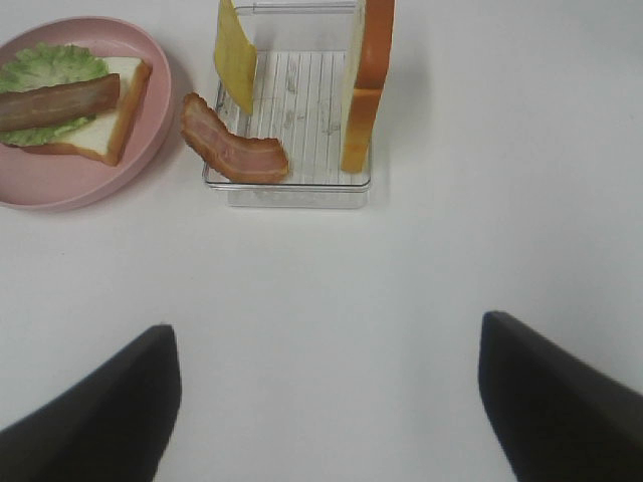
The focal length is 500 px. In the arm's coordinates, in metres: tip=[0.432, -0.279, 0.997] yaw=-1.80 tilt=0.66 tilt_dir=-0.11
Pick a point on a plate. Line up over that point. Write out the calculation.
Plate: pixel (36, 181)
Where the gripper would land: (344, 369)
Error right in the image ~ -0.273 m
Error up in the image ~ 0.162 m
Image right, in the arm's axes = (cos(yaw), sin(yaw)) = (cos(-1.80), sin(-1.80)) = (-0.227, -0.974)
Image up, in the arm's axes = (-sin(yaw), cos(yaw)) = (0.974, -0.227)
Move = error right * image right + error up * image up = -0.273 * (-0.227, -0.974) + 0.162 * (0.974, -0.227) = (0.220, 0.229) m
Target = tip + move = (0.432, -0.279) + (0.220, 0.229) = (0.652, -0.050) m
Distance to move = sqrt(0.220**2 + 0.229**2) = 0.318 m
Lined up before moving (within 0.02 m)? 0.318 >= 0.02, so no
